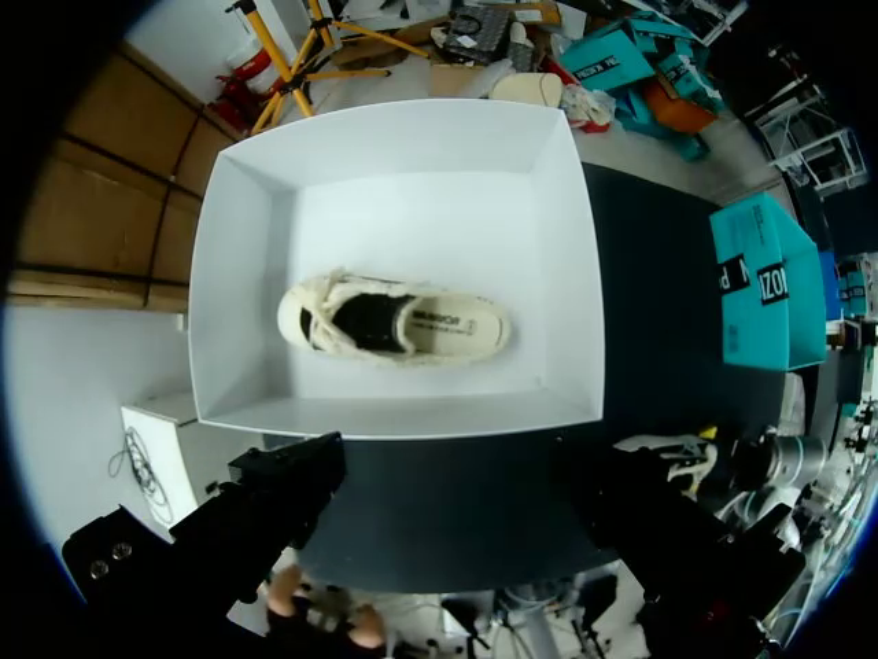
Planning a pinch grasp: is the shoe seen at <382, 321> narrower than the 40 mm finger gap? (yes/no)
no

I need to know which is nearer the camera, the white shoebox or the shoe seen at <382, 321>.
the shoe

